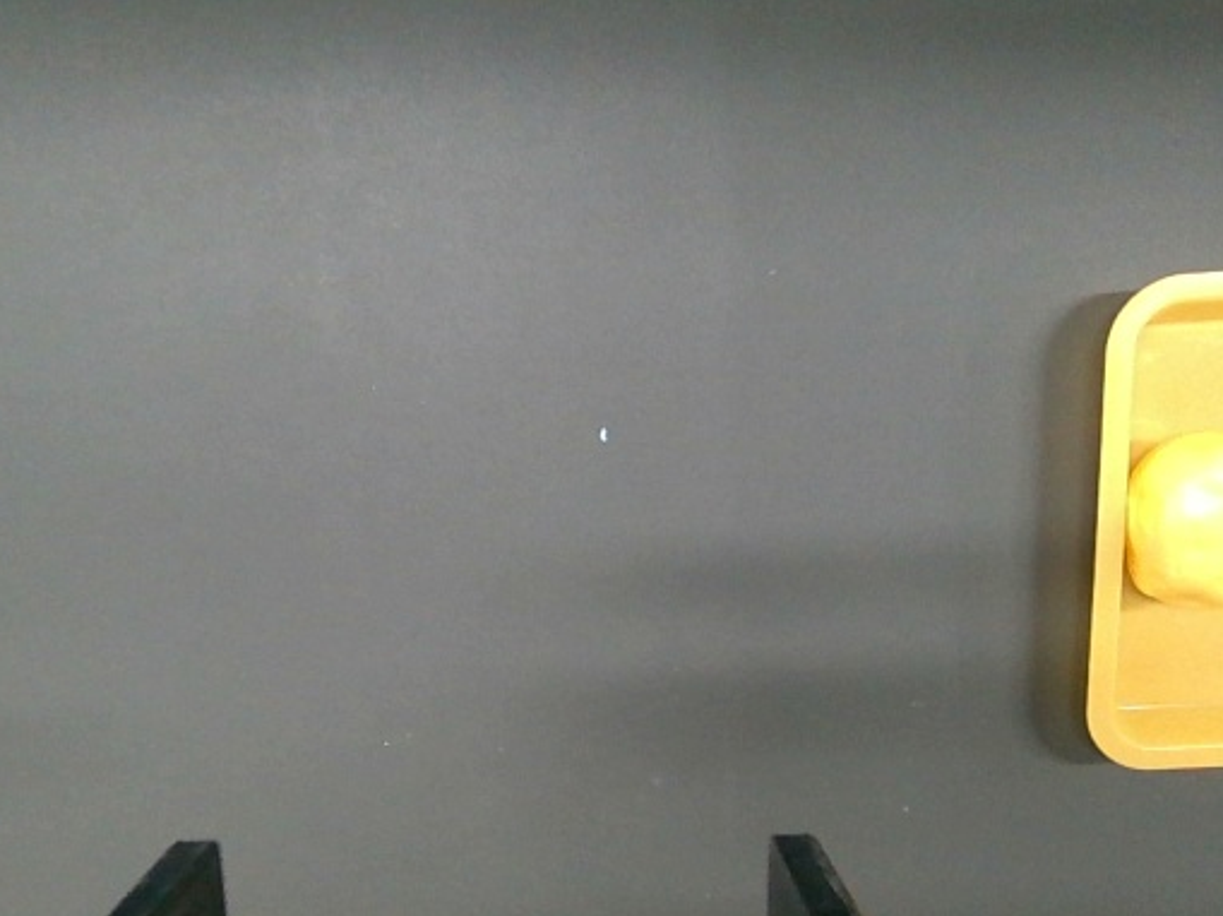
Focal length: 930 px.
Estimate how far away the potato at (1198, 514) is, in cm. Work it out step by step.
Actual span ~ 8.6 cm
Opposite edges: (1198, 433), (1198, 602)
Span in pixels = 602 - 433 = 169 px
Distance from the camera = focal length * actual span / span in pixels = 930 * 8.6 / 169 = 47.3 cm
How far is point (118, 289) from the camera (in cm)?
50.1
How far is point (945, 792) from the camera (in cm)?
54.4
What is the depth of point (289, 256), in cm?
49.5
